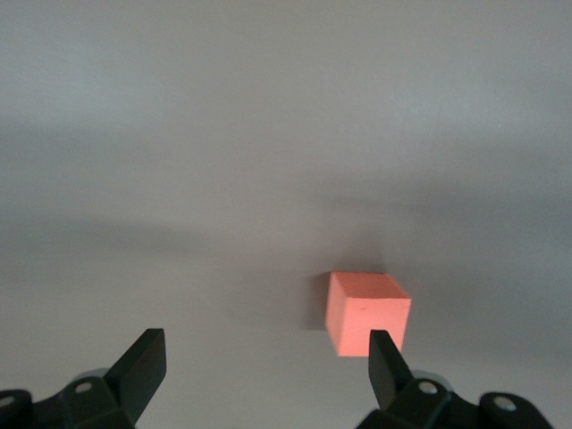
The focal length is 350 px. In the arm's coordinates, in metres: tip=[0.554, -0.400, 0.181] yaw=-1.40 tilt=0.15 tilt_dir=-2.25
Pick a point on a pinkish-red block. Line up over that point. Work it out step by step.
Pinkish-red block: at (366, 301)
Spot straight below the gripper: (259, 244)
Offset right in the image ≈ 0.092 m
Offset up in the image ≈ -0.040 m
Image right, in the arm's axes = (cos(yaw), sin(yaw)) = (cos(-1.40), sin(-1.40)) = (0.170, -0.985)
Image up, in the arm's axes = (-sin(yaw), cos(yaw)) = (0.985, 0.170)
Move = offset right × image right + offset up × image up = 0.092 × (0.170, -0.985) + (-0.040) × (0.985, 0.170) = (-0.024, -0.097) m
Target = tip + move = (0.554, -0.400) + (-0.024, -0.097) = (0.530, -0.497) m
Length of the move = √((-0.024)² + (-0.097)²) = 0.100 m
Lined up to begin with (within 0.02 m)? 0.100 ≥ 0.02, so no
